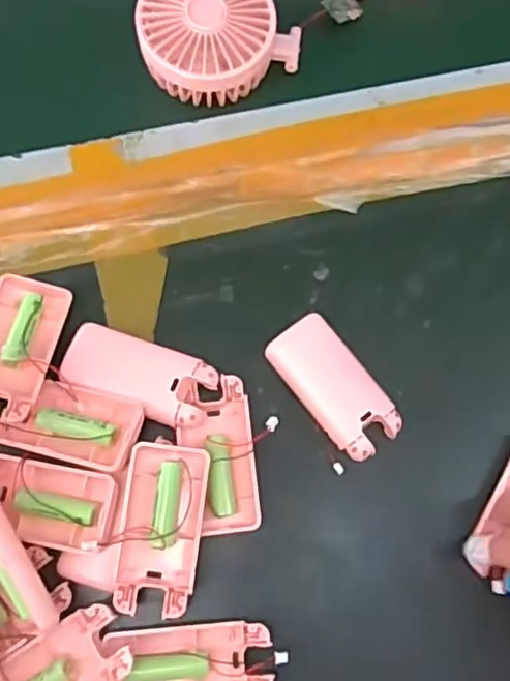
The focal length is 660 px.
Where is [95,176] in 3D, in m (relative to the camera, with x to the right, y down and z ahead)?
(-0.104, -0.106, 0.442)

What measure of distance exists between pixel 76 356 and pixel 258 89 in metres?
0.217

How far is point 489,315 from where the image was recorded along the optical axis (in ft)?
1.469

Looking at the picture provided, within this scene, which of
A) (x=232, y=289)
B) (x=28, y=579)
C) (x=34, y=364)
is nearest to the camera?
(x=28, y=579)

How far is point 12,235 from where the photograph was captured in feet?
1.450

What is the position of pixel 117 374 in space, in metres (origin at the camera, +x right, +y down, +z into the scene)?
(-0.085, 0.021, 0.412)

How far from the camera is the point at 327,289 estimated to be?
0.446 metres

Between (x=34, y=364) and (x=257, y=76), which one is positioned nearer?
(x=34, y=364)

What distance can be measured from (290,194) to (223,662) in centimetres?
29.9

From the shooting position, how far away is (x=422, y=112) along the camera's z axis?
46.2 centimetres

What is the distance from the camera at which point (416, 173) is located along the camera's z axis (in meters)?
0.468

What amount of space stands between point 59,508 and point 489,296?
1.018ft

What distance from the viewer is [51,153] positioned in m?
0.443

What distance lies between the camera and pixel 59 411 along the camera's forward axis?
40.1 cm

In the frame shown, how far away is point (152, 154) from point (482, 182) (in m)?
0.230

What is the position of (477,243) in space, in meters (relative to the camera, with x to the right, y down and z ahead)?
(0.156, -0.067, 0.464)

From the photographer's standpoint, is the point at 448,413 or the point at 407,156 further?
the point at 407,156

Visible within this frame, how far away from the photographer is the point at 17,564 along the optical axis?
348 millimetres

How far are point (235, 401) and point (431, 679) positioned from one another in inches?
8.05

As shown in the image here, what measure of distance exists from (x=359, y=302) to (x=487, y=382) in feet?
0.327

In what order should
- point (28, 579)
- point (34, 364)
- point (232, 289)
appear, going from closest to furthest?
point (28, 579) → point (34, 364) → point (232, 289)

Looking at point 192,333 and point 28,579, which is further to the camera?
point 192,333

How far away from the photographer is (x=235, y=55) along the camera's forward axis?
43.0cm
